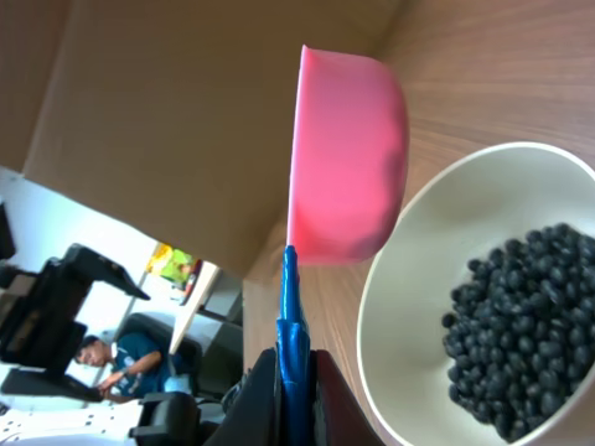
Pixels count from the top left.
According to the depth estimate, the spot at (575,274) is 21.6 centimetres from the camera.
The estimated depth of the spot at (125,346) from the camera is 257.7 centimetres.
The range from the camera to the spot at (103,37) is 81.0 centimetres.
